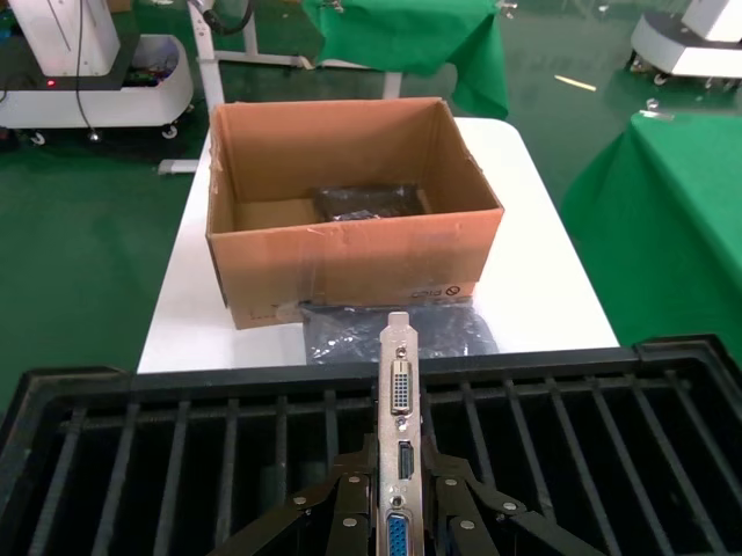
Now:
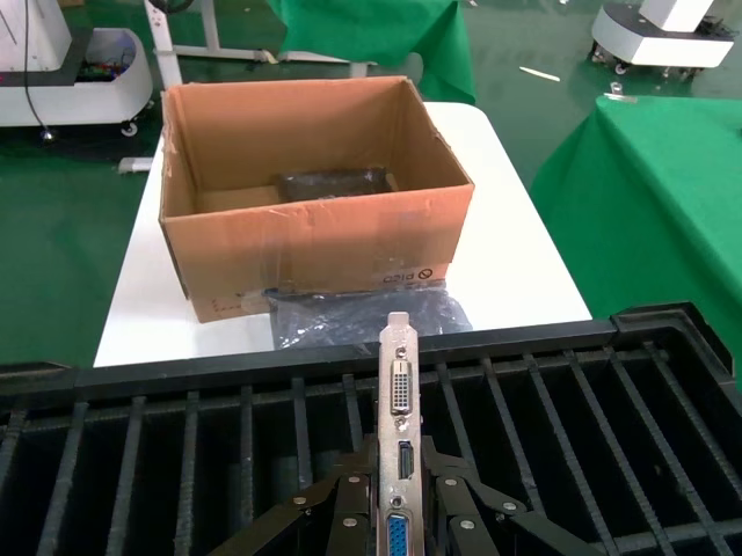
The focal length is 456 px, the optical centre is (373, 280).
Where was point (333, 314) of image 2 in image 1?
[362, 327]
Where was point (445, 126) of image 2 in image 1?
[477, 144]
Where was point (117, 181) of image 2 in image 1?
[157, 182]
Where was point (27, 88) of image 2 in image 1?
[78, 92]
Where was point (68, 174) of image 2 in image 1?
[112, 174]
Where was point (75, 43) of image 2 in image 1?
[123, 49]
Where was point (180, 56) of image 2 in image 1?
[220, 62]
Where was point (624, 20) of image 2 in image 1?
[665, 29]
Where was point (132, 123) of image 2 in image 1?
[173, 126]
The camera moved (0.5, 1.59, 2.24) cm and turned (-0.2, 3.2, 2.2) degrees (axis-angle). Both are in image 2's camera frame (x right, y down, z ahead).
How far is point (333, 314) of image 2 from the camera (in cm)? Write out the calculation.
In image 1: (362, 327)
Lens distortion: small
Without the rotation = (362, 327) rotated by (0.2, -3.2, -2.2) degrees = (338, 326)
Disparity in y = 326 - 314 = 12 px
Pixels from centre = 326 - 280 = 46 px
Depth = (focal length · move down - pixels from centre · move ahead) / disparity = (456 · 1.59 - 46 · 2.24) / 12 = (725.04 - 103.04) / 12 = 622 / 12 = 51.8 cm
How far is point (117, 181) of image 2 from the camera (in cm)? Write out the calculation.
In image 1: (157, 182)
Lens distortion: small
Without the rotation = (157, 182) rotated by (0.2, -3.2, -2.2) degrees = (121, 187)
Disparity in y = 187 - 181 = 6 px, too small to triangulate
Depth by eye ≈ 174.4 cm
